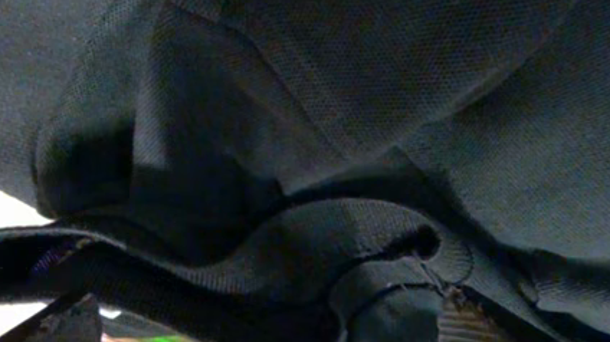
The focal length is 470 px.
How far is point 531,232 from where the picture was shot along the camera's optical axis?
0.133 metres

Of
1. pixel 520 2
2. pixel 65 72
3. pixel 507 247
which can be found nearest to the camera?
pixel 520 2

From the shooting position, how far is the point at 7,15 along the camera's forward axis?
10.4cm

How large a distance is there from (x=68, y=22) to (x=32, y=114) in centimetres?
2.8

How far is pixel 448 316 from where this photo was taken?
10.3 cm

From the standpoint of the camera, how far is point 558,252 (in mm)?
136

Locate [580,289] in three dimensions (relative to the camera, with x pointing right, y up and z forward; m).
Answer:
(0.079, -0.034, 0.141)

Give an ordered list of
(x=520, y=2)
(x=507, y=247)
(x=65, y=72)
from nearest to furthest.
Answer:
1. (x=520, y=2)
2. (x=65, y=72)
3. (x=507, y=247)

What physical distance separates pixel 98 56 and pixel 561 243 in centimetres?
13.1

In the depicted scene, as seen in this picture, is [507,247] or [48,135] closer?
[48,135]

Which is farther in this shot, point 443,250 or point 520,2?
point 443,250

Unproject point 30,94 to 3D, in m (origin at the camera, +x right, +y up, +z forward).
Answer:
(-0.071, 0.020, 0.114)

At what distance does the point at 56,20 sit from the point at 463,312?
111 millimetres

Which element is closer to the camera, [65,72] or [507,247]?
[65,72]

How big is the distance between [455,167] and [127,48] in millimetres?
88

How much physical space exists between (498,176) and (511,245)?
25 mm

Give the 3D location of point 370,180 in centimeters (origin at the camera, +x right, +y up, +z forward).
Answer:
(1.8, -0.2, 13.2)

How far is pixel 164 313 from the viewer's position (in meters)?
0.116

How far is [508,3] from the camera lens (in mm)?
92

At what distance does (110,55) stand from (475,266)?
112 mm

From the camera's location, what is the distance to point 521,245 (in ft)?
0.448

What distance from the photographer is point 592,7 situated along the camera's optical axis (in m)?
0.106

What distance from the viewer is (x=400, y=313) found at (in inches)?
5.77
